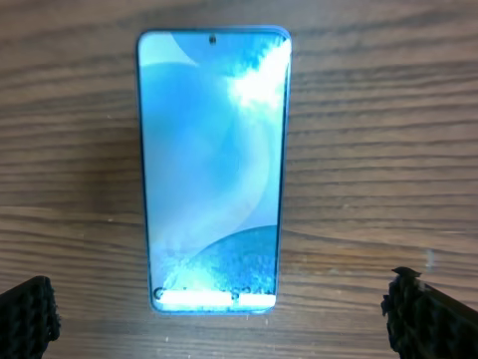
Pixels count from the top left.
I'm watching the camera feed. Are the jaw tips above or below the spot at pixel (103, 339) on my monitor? Above.
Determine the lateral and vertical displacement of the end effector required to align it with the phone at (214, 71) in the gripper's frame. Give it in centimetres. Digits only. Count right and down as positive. 0.2, -5.0
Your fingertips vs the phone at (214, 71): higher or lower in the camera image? Lower.
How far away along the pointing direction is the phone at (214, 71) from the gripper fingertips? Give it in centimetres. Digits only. 9.6
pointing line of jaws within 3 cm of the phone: No.
